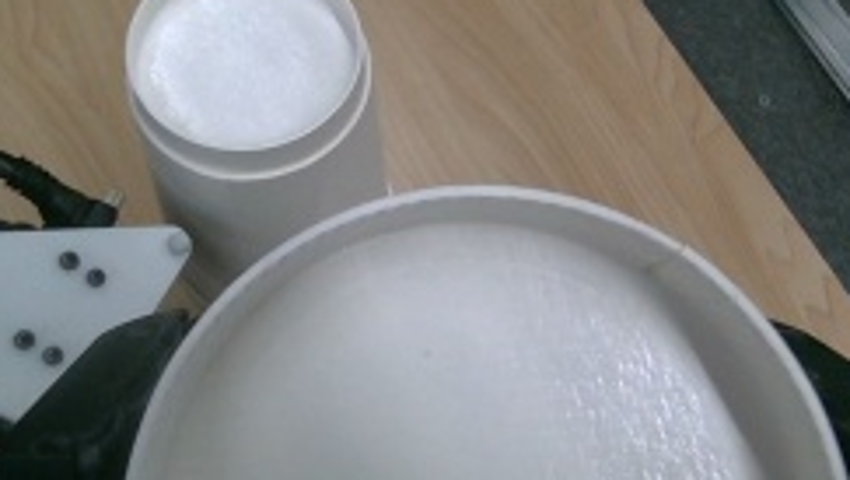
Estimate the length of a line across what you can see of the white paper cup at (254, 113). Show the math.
Actual size ≈ 5.9 cm
Opposite edges: (147, 144), (369, 81)
Size in the image = √((369 − 147)² + (144 − 81)²) = 231 px
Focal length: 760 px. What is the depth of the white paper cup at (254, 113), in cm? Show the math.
Distance = focal length × actual size ÷ size in the image = 760 × 5.9 ÷ 231 = 19.4 cm
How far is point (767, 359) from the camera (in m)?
0.08
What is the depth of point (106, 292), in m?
0.18
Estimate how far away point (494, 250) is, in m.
0.09
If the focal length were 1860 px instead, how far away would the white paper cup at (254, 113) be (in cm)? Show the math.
Distance = focal length × actual size ÷ size in the image = 1860 × 5.9 ÷ 231 = 47.5 cm
